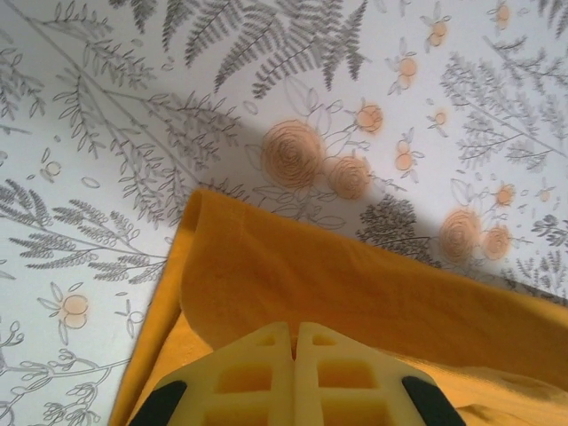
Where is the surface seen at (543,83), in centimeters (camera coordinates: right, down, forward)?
(20.4, -10.3, 27.2)

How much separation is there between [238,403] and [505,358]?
290 mm

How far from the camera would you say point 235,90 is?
18.6cm

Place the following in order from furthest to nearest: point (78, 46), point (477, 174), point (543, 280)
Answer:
point (543, 280) > point (477, 174) > point (78, 46)

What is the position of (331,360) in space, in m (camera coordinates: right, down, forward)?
(0.009, 0.031, 0.072)

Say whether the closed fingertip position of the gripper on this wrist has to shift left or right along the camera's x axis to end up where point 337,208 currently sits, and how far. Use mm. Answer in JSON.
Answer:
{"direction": "right", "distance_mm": 30}

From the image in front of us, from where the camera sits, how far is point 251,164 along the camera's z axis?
19.4 cm

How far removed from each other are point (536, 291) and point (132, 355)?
0.324 m

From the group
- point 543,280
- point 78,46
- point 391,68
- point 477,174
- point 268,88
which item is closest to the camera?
point 78,46

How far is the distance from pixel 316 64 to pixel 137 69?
0.098 m

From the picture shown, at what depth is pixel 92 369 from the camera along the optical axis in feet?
0.582

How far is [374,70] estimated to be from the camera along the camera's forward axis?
216 mm

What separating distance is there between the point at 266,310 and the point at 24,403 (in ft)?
0.414

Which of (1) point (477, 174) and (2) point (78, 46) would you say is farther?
(1) point (477, 174)

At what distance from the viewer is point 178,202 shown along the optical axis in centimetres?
18.3

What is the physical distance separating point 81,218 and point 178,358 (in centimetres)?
8.9

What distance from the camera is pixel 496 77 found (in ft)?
0.831

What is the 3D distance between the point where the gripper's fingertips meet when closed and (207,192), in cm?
11.0

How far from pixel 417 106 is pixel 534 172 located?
13.2cm

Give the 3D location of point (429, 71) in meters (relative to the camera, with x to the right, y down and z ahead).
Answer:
(0.096, -0.096, 0.231)

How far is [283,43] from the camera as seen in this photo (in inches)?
7.57

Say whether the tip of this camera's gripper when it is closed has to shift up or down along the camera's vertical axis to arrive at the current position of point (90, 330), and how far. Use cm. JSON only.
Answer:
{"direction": "down", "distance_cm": 2.5}

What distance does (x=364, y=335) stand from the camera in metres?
0.221

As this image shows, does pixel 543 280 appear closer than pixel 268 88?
No

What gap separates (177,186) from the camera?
182 millimetres

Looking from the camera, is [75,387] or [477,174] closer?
[75,387]

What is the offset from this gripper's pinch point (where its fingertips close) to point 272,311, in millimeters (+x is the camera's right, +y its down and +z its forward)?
(-10, 22, 103)
